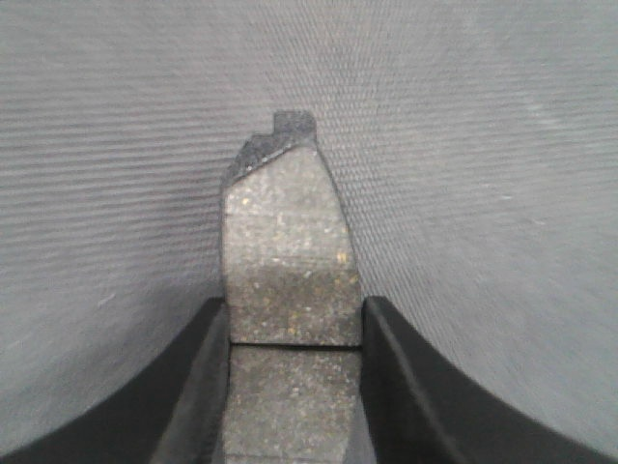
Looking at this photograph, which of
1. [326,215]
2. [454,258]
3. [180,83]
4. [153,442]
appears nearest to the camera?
[153,442]

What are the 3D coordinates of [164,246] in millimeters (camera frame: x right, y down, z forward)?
(-37, 10, 133)

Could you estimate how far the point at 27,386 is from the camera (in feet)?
0.412

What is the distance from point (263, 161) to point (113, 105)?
48 millimetres

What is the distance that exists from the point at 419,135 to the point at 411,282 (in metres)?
0.047

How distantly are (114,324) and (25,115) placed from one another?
0.060 meters

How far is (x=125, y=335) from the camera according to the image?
0.131 metres

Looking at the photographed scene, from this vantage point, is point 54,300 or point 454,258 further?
point 454,258

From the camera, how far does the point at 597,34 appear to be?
17.0 centimetres

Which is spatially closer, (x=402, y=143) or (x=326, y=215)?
(x=326, y=215)

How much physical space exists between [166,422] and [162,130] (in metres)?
0.088

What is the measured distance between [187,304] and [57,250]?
3.7 cm

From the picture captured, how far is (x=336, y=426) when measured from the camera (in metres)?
0.115

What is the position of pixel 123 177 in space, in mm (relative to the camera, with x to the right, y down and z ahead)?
(-47, -9, 131)

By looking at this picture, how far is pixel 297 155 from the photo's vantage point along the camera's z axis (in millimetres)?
114

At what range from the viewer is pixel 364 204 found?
149 mm

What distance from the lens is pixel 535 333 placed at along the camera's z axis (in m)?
0.163

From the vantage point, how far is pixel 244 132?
0.457 feet

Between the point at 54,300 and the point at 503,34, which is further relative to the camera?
the point at 503,34

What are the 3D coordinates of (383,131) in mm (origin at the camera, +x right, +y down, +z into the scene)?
(28, -25, 150)

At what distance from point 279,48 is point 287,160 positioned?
4.6cm

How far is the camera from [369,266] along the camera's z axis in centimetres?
14.9

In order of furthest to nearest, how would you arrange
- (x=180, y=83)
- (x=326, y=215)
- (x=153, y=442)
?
(x=180, y=83) → (x=326, y=215) → (x=153, y=442)
